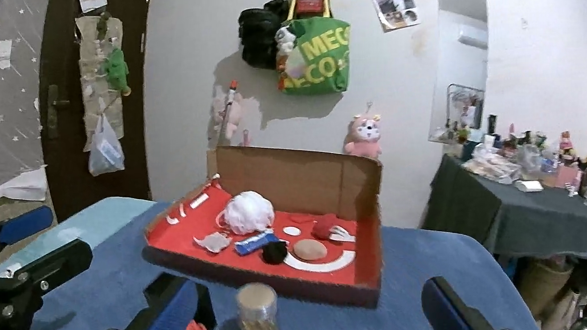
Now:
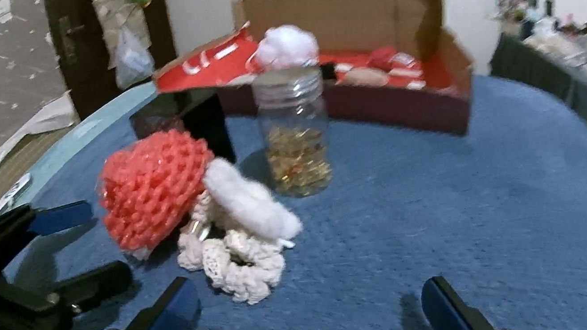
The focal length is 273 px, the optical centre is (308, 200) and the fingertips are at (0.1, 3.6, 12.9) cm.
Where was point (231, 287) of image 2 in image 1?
out of view
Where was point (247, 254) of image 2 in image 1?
out of view
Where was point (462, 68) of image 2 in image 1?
[379, 261]
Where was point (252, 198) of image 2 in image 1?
out of view
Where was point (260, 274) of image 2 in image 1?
out of view
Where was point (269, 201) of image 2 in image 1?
out of view
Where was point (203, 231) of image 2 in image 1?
out of view
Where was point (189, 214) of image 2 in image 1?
out of view
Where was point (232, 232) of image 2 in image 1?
out of view
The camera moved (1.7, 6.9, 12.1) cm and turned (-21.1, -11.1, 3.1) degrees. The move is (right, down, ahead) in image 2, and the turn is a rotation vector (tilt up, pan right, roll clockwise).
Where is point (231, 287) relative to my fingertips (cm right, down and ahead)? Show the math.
Same point in image 1: out of view, so can't triangulate
Depth ≈ 12.2 cm
Right of the camera ≈ -3.7 cm
Down from the camera ≈ 4.1 cm
From the fingertips = (right, down, depth) - fingertips = (-3.7, 4.1, 12.2) - (0.1, 3.6, 12.9) = (-3.8, 0.5, -0.7) cm
Between the fingers? maybe
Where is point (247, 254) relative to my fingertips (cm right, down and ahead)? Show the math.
Same point in image 1: out of view, so can't triangulate
Depth ≈ 12.5 cm
Right of the camera = (x - centre x) × depth / focal length = (247 - 308) × 12.5 / 273 = -2.8 cm
Down from the camera = (y - centre y) × depth / focal length = (254 - 200) × 12.5 / 273 = 2.5 cm
From the fingertips = (right, down, depth) - fingertips = (-2.8, 2.5, 12.5) - (0.1, 3.6, 12.9) = (-2.9, -1.1, -0.4) cm
Between the fingers? maybe
